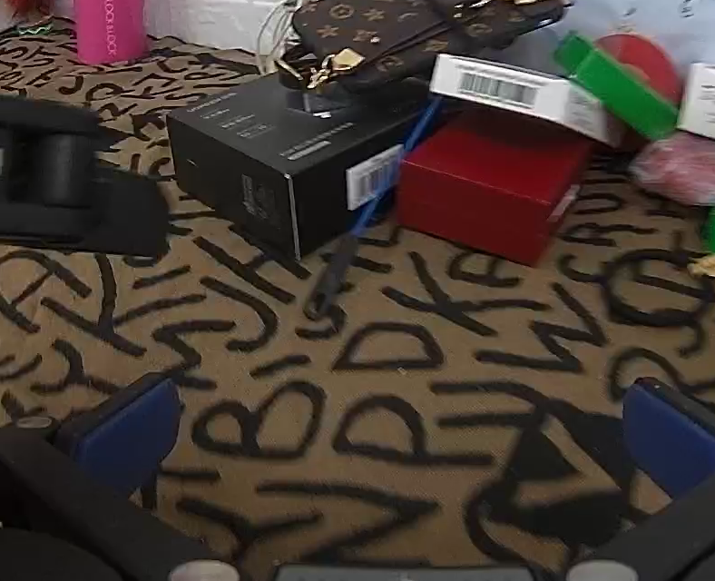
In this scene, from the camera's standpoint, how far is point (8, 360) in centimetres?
25.6

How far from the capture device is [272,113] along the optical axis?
0.32m

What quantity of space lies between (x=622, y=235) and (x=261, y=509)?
8.00 inches

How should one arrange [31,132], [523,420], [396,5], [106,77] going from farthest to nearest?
[106,77], [396,5], [523,420], [31,132]

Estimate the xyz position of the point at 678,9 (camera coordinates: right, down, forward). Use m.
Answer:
(0.189, -0.164, 0.343)

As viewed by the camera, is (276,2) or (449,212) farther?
(276,2)

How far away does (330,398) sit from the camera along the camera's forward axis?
241mm

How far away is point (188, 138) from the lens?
316 mm

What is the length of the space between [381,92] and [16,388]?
22.2 centimetres

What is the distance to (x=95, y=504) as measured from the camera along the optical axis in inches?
2.85

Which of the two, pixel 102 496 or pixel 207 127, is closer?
pixel 102 496

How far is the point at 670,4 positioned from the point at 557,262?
7.60 inches

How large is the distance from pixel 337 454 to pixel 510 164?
148mm

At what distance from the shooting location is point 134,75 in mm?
483

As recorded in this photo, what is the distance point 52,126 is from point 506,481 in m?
0.17

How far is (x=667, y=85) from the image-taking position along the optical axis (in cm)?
34.5

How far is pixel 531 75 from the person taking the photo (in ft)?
0.89

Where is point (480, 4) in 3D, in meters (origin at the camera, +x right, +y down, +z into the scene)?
(0.062, -0.145, 0.320)

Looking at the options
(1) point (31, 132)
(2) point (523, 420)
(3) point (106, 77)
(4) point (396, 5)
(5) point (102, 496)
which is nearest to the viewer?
(5) point (102, 496)

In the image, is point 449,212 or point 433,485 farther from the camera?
point 449,212

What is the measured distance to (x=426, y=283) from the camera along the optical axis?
283 mm

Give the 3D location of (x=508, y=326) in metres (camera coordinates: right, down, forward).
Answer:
(0.059, 0.014, 0.260)

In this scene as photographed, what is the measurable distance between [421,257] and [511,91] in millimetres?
82
